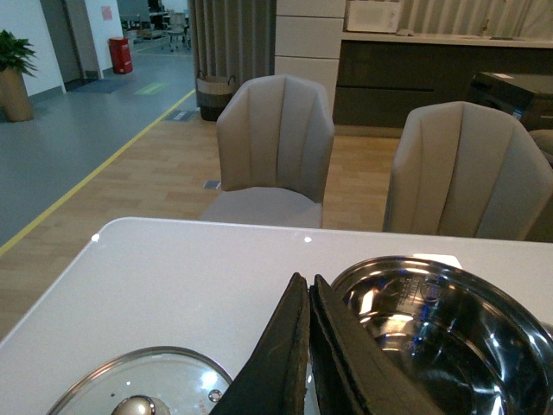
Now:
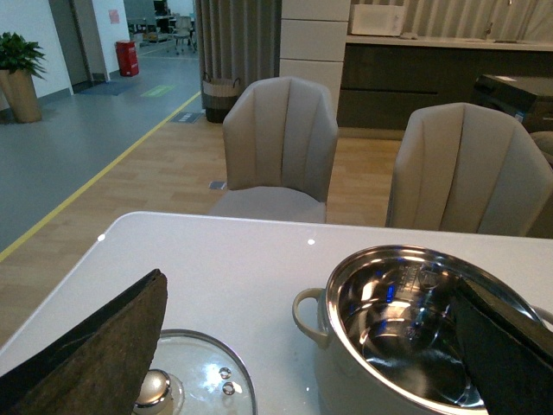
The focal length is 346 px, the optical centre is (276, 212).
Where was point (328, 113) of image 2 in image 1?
[324, 112]
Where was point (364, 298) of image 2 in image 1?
[362, 312]
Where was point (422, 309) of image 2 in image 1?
[425, 324]
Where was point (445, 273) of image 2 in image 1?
[452, 287]
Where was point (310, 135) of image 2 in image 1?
[306, 134]
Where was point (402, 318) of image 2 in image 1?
[403, 333]
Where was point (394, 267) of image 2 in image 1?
[395, 279]
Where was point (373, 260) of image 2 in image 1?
[373, 272]
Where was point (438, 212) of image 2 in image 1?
[436, 212]
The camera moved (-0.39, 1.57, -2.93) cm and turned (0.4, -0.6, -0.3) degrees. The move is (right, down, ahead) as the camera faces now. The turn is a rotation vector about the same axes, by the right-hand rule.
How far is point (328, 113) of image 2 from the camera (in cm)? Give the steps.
Same point in image 1: (324, 112)
Lens distortion: small
Without the rotation = (324, 112) rotated by (-0.4, 0.6, 0.3) degrees = (328, 115)
Shift in y = 115 − 113 = 2 px, too small to triangulate
Depth by eye ≈ 137.8 cm
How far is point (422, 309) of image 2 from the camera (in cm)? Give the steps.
Same point in image 1: (425, 324)
Lens distortion: small
Without the rotation = (425, 324) rotated by (-0.4, 0.6, 0.3) degrees = (429, 328)
Shift in y = 328 − 309 = 19 px
Pixels from centre = 328 − 212 = 116 px
Depth = (focal length × move down − pixels from centre × move ahead) / shift = (346 × 1.57 − 116 × (-2.93)) / 19 = (543.22 − (-339.88)) / 19 = 883.1 / 19 = 46.5 cm
